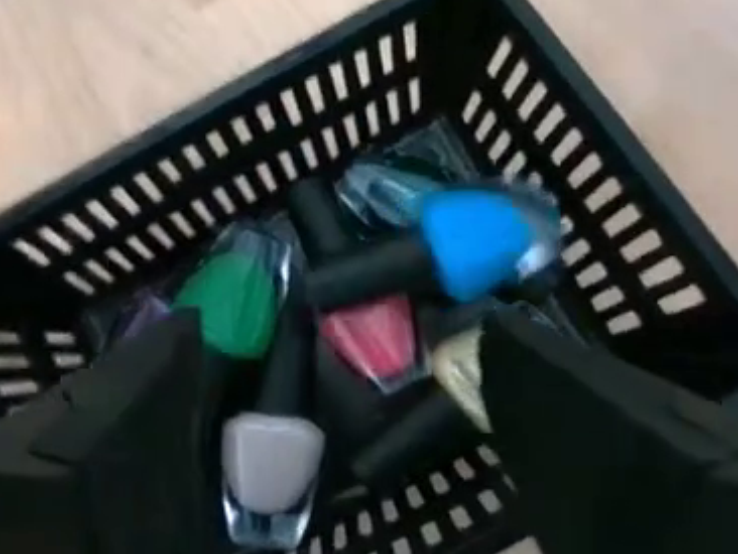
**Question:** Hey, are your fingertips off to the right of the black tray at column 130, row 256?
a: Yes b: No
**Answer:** a

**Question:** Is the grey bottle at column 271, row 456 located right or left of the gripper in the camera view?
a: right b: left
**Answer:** b

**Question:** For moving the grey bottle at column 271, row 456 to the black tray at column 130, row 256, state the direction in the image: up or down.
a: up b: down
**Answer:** a

